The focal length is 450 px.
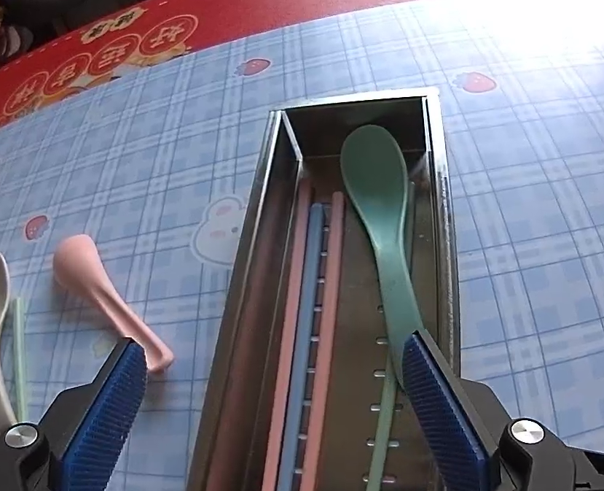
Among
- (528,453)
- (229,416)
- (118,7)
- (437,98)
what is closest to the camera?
(528,453)

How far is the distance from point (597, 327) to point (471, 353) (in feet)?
0.213

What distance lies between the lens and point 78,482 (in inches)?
2.66

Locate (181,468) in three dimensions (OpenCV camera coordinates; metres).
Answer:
(-0.056, 0.107, 0.191)

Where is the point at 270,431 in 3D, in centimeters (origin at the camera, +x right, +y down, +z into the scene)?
(-1.3, 8.3, 18.9)

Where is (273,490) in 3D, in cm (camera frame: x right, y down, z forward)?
(-1.1, 10.6, 17.4)

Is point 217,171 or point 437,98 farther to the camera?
point 217,171

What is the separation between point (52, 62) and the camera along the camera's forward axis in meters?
0.512

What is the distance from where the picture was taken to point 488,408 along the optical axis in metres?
0.084

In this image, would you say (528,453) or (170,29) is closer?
(528,453)

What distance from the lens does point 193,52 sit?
40.2 cm

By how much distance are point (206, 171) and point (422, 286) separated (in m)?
0.165

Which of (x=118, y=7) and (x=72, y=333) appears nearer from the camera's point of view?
(x=72, y=333)

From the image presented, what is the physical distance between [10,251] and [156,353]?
19.2 centimetres

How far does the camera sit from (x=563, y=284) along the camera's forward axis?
0.194 m

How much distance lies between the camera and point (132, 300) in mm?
253

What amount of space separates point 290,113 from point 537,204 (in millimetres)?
149

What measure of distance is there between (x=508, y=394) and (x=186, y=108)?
30.8cm

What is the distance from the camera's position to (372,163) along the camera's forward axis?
24.2 centimetres

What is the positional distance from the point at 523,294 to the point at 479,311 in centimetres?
2.4

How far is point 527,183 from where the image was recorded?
0.754 ft

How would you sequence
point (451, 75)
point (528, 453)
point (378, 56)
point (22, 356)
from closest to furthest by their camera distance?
1. point (528, 453)
2. point (22, 356)
3. point (451, 75)
4. point (378, 56)

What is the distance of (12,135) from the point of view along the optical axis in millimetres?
424
